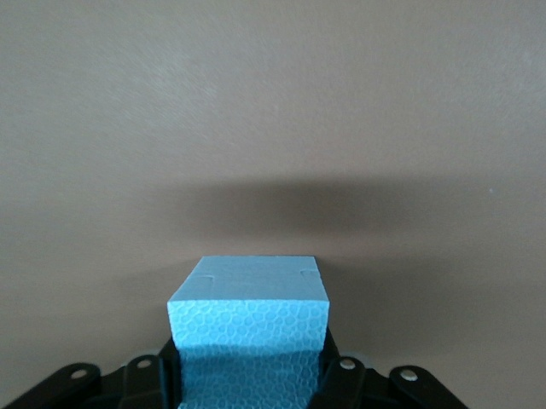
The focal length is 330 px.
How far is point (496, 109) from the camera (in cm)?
16.7
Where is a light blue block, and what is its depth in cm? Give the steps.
Position in the image: (249, 314)
Edge pixels: (172, 332), (325, 332)
Apparent span = 325 - 172 = 153 px
Actual span ~ 5.8 cm
Depth = focal length * actual span / apparent span = 330 * 5.8 / 153 = 12.5 cm
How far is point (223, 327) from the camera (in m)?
0.126
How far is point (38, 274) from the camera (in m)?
0.173
